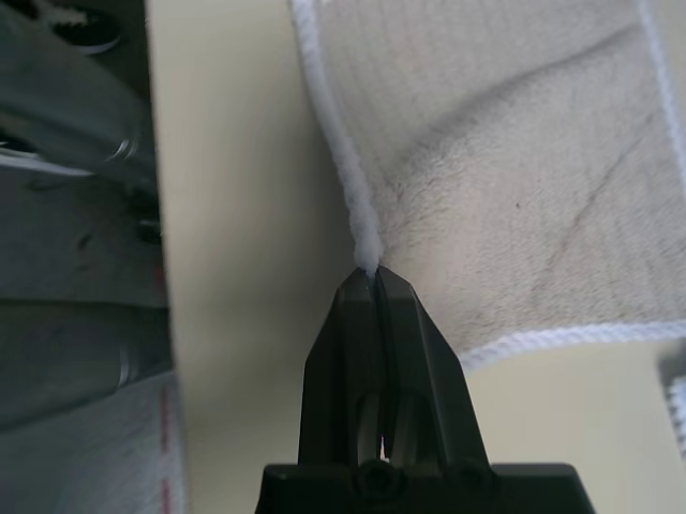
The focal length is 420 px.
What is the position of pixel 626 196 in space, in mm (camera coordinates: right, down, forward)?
(151, -31, 218)

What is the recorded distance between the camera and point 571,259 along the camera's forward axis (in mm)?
207

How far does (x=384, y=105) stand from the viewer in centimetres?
20.4

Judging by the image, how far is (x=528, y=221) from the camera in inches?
8.21

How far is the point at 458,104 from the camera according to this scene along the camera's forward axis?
0.683 feet

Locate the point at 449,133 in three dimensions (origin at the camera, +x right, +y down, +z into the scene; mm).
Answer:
(54, -59, 202)

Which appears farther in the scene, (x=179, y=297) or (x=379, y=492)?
(x=179, y=297)

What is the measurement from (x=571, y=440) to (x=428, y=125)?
6.49 inches

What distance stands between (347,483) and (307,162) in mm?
164

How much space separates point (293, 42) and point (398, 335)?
0.17 meters

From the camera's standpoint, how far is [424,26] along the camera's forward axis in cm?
21.3

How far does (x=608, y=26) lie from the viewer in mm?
232

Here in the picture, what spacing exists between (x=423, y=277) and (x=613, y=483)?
13.6 cm

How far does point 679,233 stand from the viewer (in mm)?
214

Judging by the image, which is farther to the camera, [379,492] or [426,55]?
[426,55]

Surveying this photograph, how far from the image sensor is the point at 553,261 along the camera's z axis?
0.21 metres

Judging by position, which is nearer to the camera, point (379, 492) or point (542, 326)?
point (379, 492)

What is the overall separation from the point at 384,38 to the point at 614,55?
0.13 m

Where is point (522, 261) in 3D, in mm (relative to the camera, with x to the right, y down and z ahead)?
(90, 3, 203)

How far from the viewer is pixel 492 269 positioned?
7.87 inches

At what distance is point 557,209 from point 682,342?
97 millimetres
